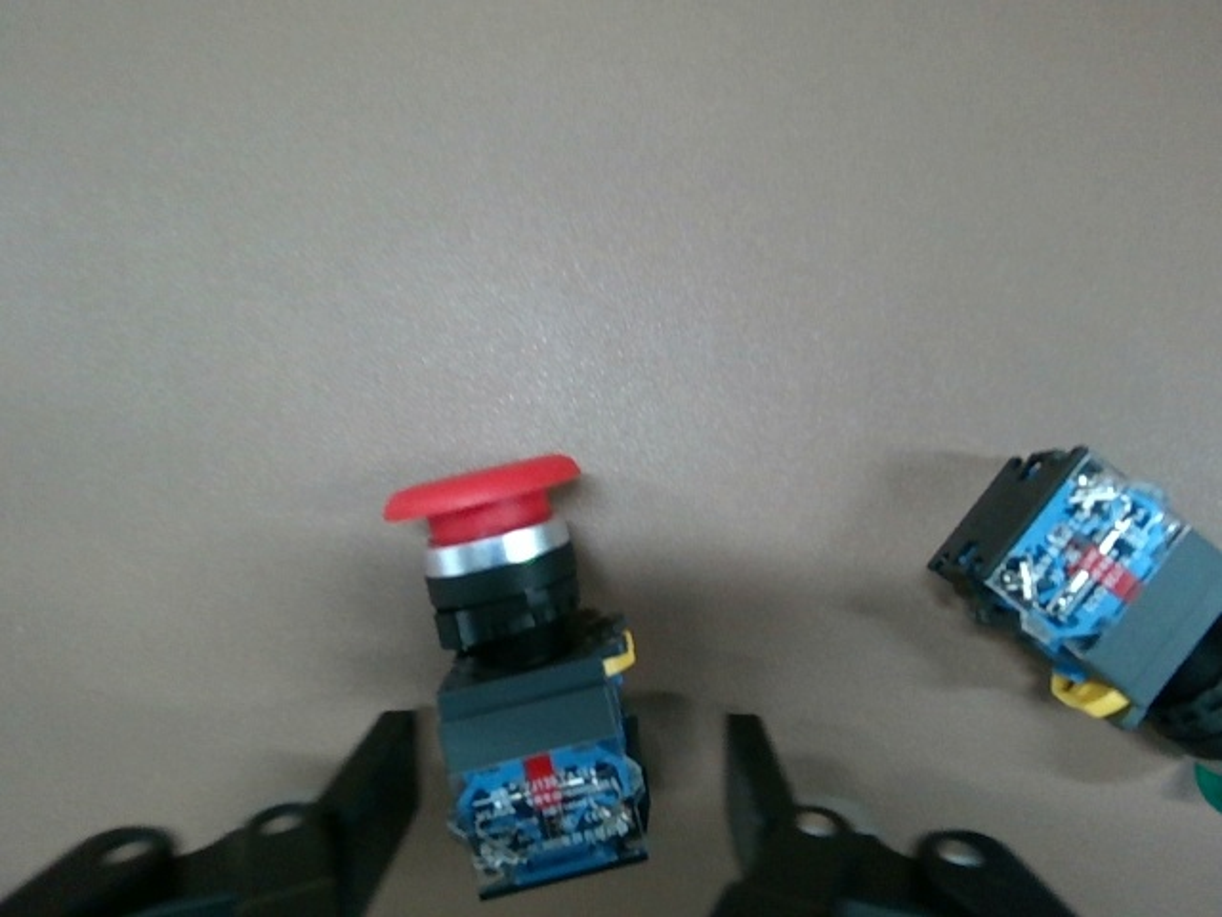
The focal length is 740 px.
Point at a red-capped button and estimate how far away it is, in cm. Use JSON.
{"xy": [493, 501], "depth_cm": 13.7}
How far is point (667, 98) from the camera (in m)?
0.166
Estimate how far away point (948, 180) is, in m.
0.167
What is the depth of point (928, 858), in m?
0.102
